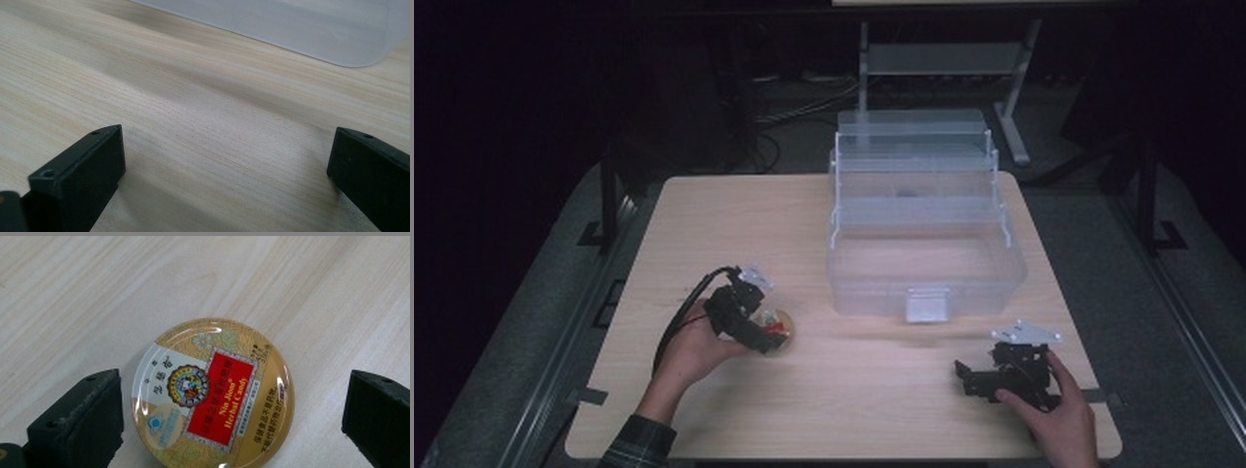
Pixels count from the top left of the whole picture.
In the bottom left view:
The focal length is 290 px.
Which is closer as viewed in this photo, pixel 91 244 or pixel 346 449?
pixel 346 449

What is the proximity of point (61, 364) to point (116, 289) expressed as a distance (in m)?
0.049

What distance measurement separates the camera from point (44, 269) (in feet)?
0.523

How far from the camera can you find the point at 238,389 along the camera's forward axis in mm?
123

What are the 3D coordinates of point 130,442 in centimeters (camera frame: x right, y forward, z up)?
(-3.6, 13.7, -4.4)

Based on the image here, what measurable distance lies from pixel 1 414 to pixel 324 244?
0.196 metres

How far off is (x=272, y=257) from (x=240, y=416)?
0.319 ft

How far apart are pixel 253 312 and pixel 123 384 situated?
7.9 cm

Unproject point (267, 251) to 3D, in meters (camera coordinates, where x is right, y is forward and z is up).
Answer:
(0.036, 0.168, 0.058)

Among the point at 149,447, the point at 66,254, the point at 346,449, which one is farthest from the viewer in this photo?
the point at 66,254

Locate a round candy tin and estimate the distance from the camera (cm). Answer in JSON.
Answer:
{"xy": [213, 399], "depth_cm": 12.1}

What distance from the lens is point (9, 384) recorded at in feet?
0.467

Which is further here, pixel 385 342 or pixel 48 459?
pixel 385 342

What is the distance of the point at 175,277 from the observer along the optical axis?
162mm

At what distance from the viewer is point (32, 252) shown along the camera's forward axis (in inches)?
6.37

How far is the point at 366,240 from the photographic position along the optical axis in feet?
0.569

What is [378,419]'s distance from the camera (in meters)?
0.080

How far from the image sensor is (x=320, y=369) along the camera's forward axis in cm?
15.1
